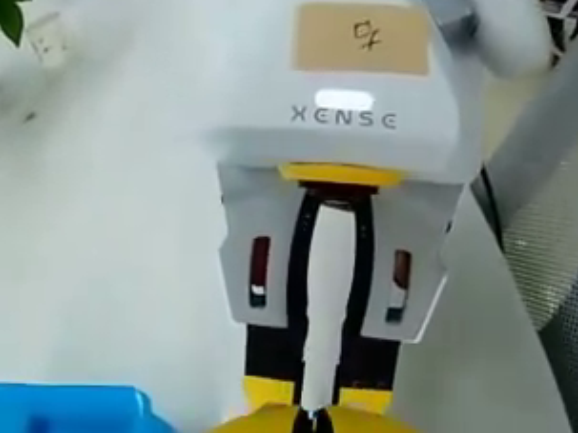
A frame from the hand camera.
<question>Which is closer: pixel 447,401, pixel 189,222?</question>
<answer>Pixel 447,401.</answer>
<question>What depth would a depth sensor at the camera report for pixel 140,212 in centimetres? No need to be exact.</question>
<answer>~32 cm.</answer>
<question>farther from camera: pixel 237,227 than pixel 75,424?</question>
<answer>No.</answer>
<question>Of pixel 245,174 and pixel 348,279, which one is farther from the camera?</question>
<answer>Pixel 348,279.</answer>
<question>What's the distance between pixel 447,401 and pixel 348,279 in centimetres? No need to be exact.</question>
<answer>~10 cm.</answer>
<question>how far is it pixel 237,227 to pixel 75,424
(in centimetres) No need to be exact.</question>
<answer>~18 cm.</answer>
